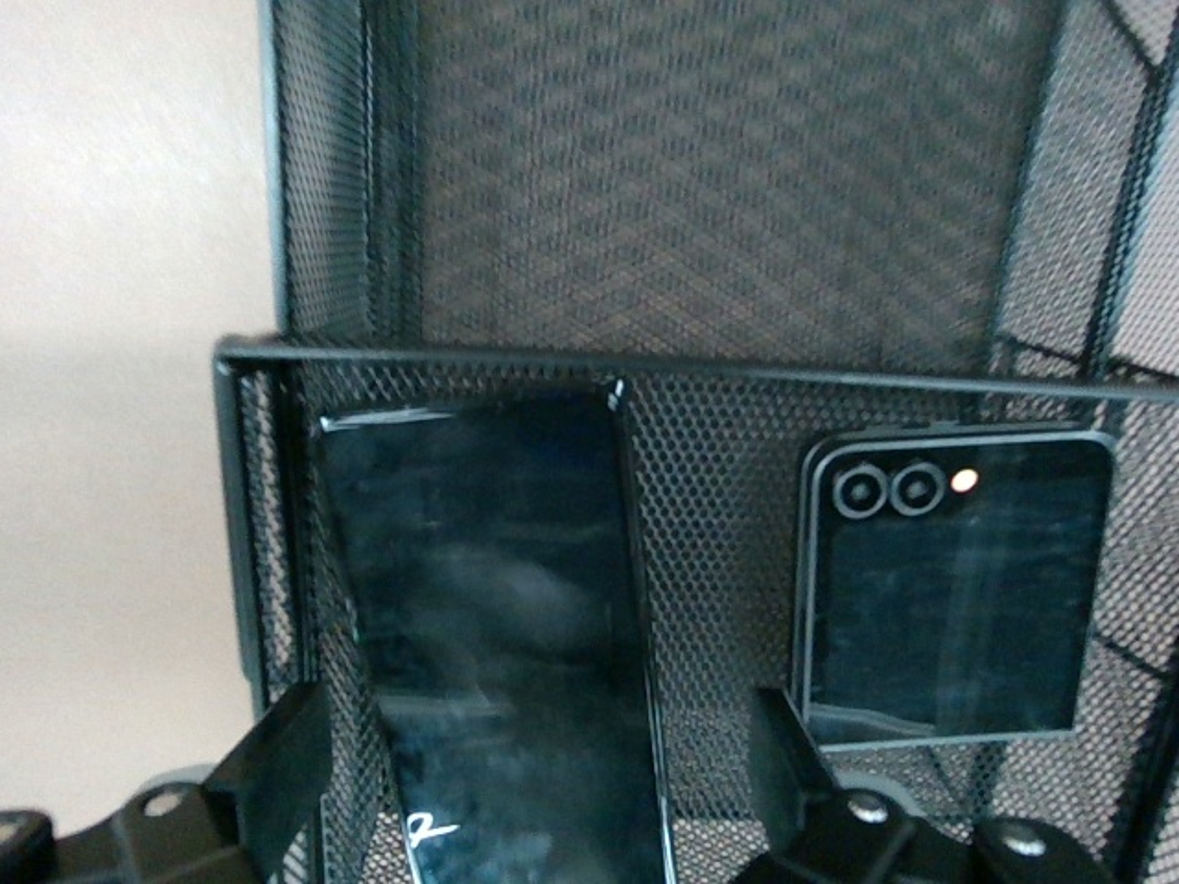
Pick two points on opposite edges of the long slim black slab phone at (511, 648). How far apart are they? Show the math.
Actual span ≈ 6.8 cm
Edges: (368, 665), (641, 634)
Span in pixels = √((641 − 368)² + (665 − 634)²) = 275 px
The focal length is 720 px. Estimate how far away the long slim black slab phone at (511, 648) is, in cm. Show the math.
Distance from the camera = focal length × actual span / span in pixels = 720 × 6.8 / 275 = 17.8 cm
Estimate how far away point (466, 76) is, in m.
0.264
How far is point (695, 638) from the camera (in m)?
0.218
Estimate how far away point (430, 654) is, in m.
0.176
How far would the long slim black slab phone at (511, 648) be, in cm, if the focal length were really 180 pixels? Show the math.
Distance from the camera = focal length × actual span / span in pixels = 180 × 6.8 / 275 = 4.5 cm
